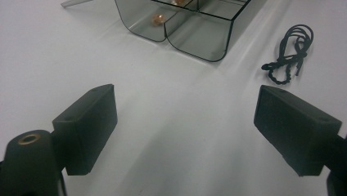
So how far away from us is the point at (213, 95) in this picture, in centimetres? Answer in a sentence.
The point at (213, 95) appears at a camera distance of 14.1 cm.
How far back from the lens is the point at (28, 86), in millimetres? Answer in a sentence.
From where the picture was taken, the point at (28, 86) is about 161 mm away.
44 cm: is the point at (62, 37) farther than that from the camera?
no
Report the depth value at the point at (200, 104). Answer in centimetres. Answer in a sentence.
Looking through the camera, the point at (200, 104) is about 13.6 cm away.
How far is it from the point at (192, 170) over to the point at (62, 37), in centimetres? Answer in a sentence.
The distance of the point at (192, 170) from the point at (62, 37) is about 20.7 cm.
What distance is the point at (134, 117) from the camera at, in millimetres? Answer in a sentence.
The distance between the lens and the point at (134, 117) is 134 mm.
